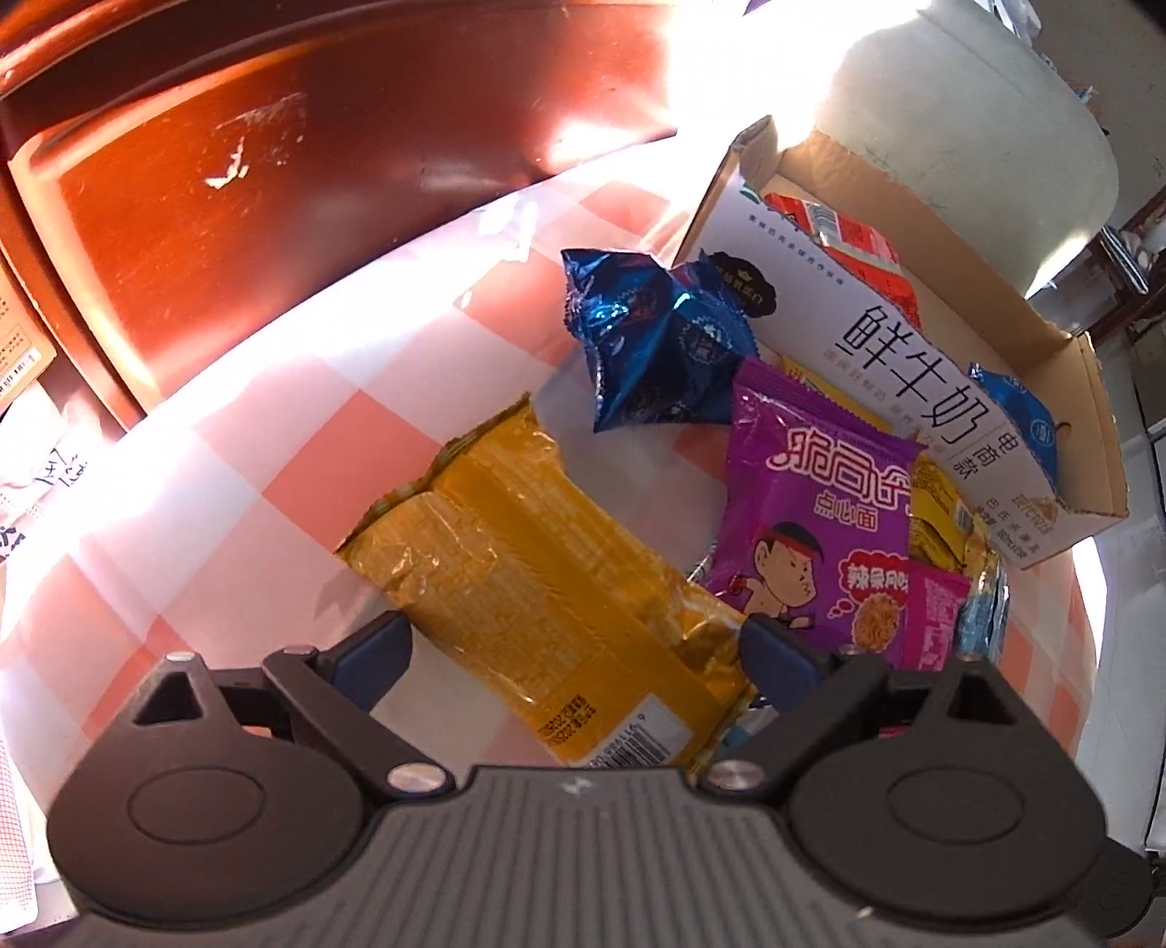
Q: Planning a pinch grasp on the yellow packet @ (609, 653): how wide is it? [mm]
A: Approximately 56 millimetres.
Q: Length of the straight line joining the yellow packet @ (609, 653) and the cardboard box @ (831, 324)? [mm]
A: About 186 millimetres apart.
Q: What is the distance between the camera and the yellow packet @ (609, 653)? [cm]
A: I'd estimate 13.5 centimetres.
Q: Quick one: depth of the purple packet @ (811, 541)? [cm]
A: Roughly 16.8 centimetres.
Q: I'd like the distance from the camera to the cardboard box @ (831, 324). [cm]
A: Roughly 22.5 centimetres from the viewpoint.
